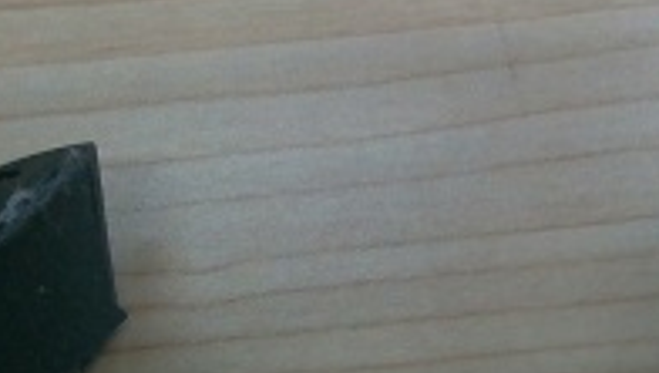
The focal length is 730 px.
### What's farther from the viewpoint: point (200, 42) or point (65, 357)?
point (200, 42)

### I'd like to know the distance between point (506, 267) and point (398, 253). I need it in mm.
15

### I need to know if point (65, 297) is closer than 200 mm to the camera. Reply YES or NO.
YES.

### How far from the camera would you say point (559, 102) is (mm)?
109

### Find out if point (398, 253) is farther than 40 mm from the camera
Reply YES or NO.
YES.

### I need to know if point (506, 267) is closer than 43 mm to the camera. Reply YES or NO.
NO.

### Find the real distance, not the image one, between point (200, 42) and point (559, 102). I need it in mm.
58

